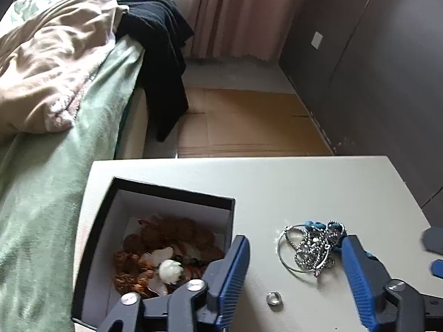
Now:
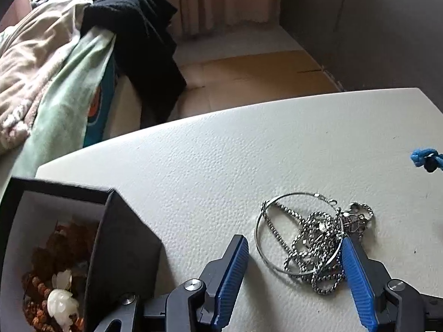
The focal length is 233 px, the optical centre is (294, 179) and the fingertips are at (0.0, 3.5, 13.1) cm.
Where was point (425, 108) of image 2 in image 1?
[388, 175]
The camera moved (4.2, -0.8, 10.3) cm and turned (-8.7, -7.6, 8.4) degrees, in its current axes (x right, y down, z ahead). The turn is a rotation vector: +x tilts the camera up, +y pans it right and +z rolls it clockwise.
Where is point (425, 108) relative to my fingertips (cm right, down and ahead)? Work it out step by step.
Match in image 1: (388, 175)
Lens distortion: too large to triangulate
Estimated depth: about 21.7 cm
Right of the camera: about 14.3 cm
Down from the camera: about -7.8 cm
From the fingertips = (right, down, depth) - fingertips = (14.3, -7.8, 21.7) - (0.0, 3.5, 13.1) = (14.3, -11.3, 8.6) cm
Would the fingertips close on that exact spot? no
